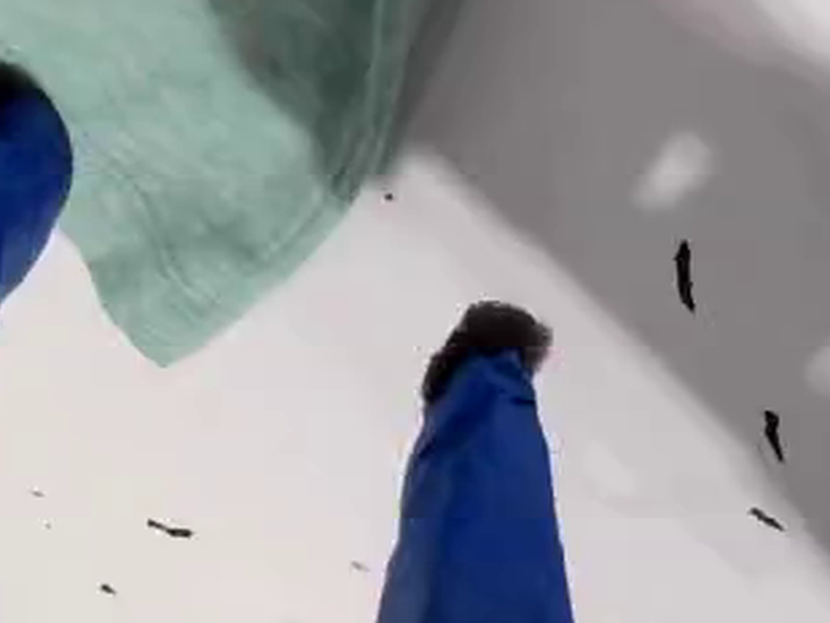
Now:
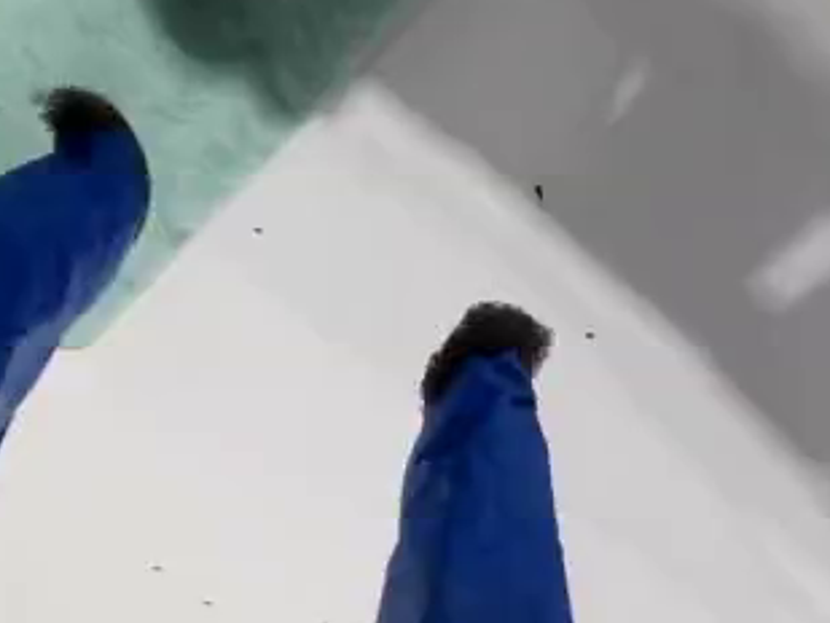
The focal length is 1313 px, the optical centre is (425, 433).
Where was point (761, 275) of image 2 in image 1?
[542, 120]
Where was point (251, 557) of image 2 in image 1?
[69, 437]
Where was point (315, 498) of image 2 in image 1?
[128, 371]
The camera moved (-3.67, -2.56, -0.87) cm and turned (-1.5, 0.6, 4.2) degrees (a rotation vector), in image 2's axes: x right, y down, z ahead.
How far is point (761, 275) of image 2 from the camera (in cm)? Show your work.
In image 1: (542, 120)
Lens distortion: small
Corrected for the turn = (542, 120) rotated by (1.5, -0.6, -4.2) degrees = (504, 76)
Parallax in x = 504 - 761 = -257 px
Pixels from centre = 504 - 425 = 79 px
Depth = (focal length * move right - pixels from centre * move ahead) / parallax = (1313 * (-3.67) - 79 * (-0.87)) / (-257) = (-4818.71 - (-68.73)) / (-257) = -4749.98 / (-257) = 18.5 cm
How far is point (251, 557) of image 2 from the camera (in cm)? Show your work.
In image 1: (69, 437)
Lens distortion: small
Corrected for the turn = (69, 437) rotated by (1.5, -0.6, -4.2) degrees = (54, 429)
Parallax in x = 54 - 251 = -197 px
Pixels from centre = 54 - 425 = -371 px
Depth = (focal length * move right - pixels from centre * move ahead) / parallax = (1313 * (-3.67) - (-371) * (-0.87)) / (-197) = (-4818.71 - 322.77) / (-197) = -5141.48 / (-197) = 26.1 cm
